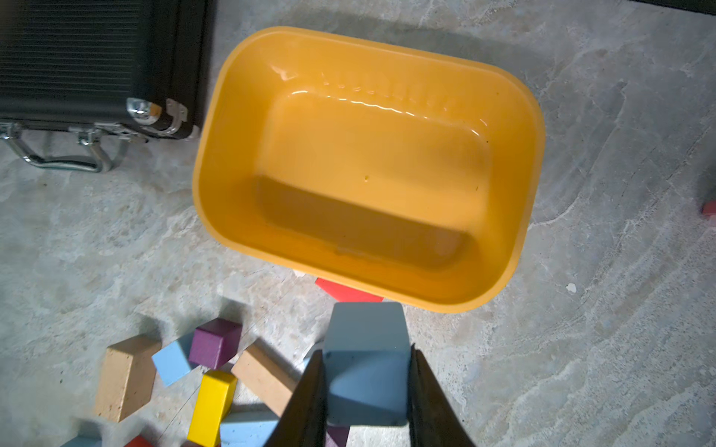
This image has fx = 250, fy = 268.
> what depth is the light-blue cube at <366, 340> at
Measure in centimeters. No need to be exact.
8
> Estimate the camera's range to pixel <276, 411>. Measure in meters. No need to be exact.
0.23
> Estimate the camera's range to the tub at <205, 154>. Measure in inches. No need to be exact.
8
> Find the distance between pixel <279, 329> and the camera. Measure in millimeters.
248
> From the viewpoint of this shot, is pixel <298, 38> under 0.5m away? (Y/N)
Y.
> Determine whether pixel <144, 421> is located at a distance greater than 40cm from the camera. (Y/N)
N.
